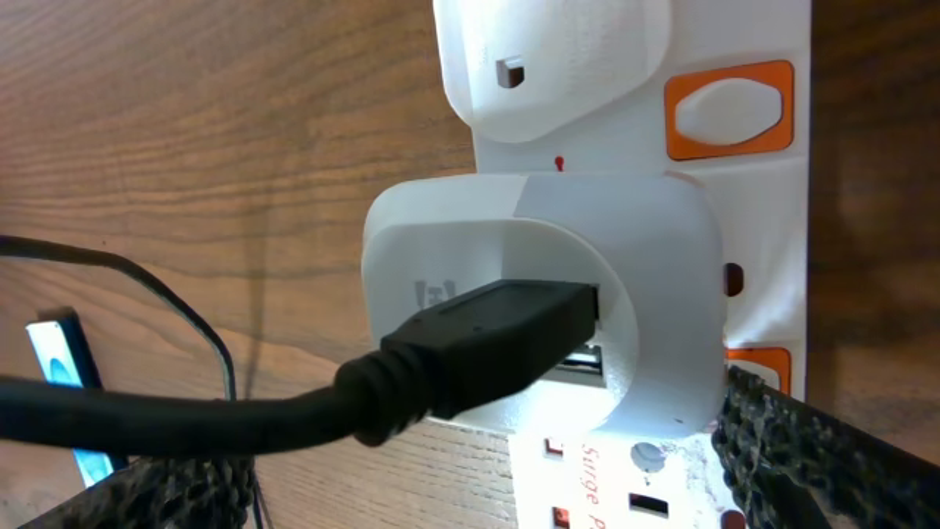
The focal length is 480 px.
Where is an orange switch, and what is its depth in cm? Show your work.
Position in the image: (730, 109)
Edge pixels: (726, 68), (734, 153)
Span in the image = √((734 - 726)² + (153 - 68)²) = 85 px
Real span ≈ 1.5 cm
Depth = focal length × real span / span in the image = 480 × 1.5 / 85 = 8.5 cm
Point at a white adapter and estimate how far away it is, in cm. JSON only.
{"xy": [645, 252], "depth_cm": 6.7}
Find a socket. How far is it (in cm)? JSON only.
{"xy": [764, 206], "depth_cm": 8.7}
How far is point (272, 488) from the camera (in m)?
0.24
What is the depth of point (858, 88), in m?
0.09
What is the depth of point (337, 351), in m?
0.19
